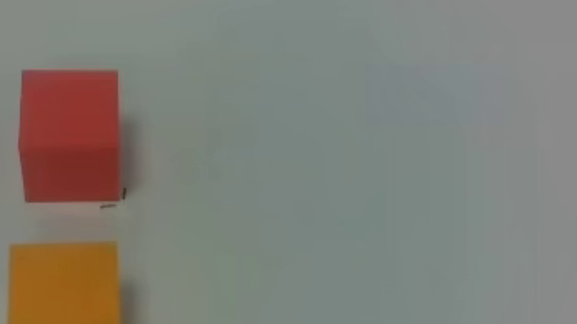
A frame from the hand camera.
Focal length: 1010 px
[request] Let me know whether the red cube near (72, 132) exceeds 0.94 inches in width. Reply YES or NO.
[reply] YES
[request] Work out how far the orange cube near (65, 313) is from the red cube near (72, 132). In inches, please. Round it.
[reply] distance from the orange cube near (65, 313) to the red cube near (72, 132) is roughly 3 inches
